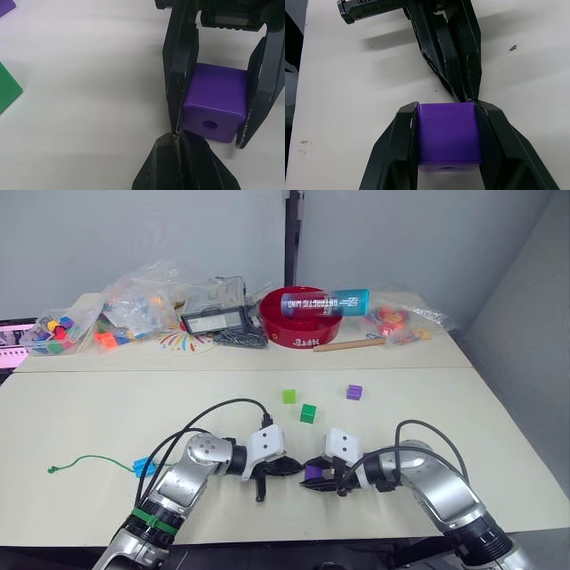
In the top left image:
- 40mm: is the purple block located at (218, 106) wider than that? Write 1 for yes and 0 for no.
- 0
- How long do you think the purple block located at (218, 106) is? (Unit: mm)
- 39mm.
